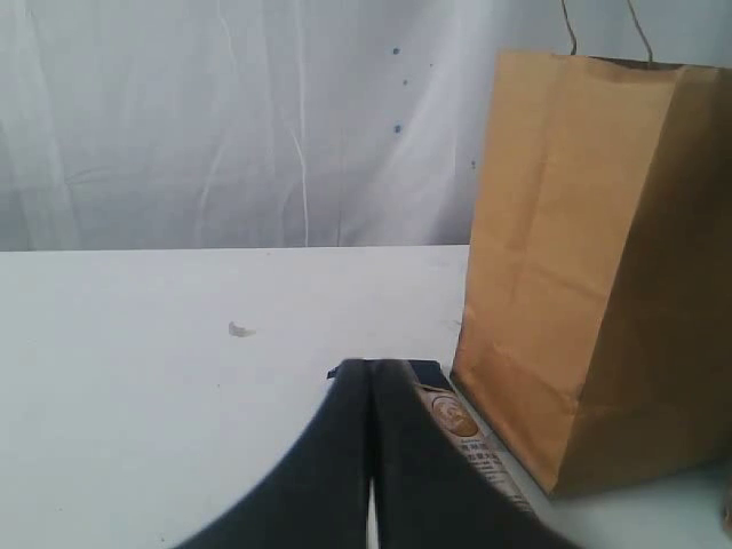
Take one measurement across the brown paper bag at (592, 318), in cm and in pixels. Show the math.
Real size: about 24.2 cm
Endpoints: (592, 58), (592, 490)
Apparent size = 490 - 58 = 432 px
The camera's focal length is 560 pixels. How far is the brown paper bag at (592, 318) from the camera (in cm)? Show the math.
Distance from the camera = focal length * real size / apparent size = 560 * 24.2 / 432 = 31.4 cm
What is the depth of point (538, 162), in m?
0.301
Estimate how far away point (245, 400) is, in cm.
42.5
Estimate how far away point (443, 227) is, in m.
0.856
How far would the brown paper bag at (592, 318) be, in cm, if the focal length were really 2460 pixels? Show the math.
Distance from the camera = focal length * real size / apparent size = 2460 * 24.2 / 432 = 137.8 cm
